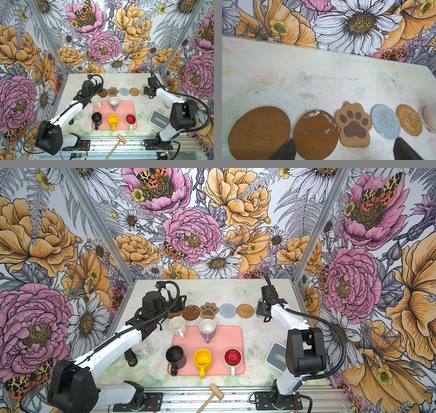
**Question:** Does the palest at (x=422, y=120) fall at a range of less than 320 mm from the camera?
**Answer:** no

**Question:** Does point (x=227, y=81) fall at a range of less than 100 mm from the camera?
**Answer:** no

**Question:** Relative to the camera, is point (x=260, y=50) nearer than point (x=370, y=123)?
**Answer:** no

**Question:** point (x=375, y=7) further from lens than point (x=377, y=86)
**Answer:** no

